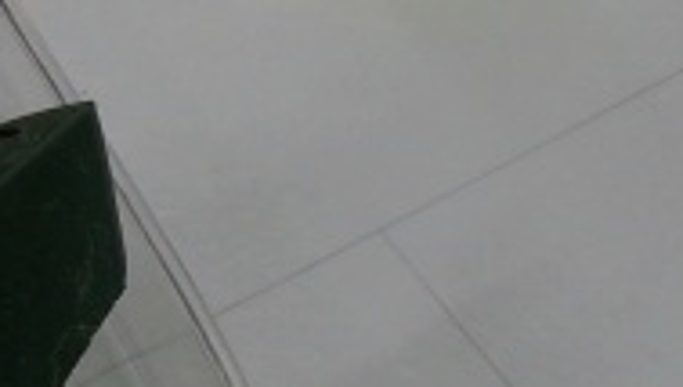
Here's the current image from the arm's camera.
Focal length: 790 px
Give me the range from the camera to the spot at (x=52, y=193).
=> Estimated at 0.083 m.
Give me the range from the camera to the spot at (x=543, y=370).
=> Estimated at 0.186 m.
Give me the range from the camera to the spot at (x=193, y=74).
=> Estimated at 0.241 m.
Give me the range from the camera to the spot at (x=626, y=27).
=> Estimated at 0.271 m.
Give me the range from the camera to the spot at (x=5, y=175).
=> Estimated at 0.077 m.
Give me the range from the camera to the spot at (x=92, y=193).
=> Estimated at 0.090 m.
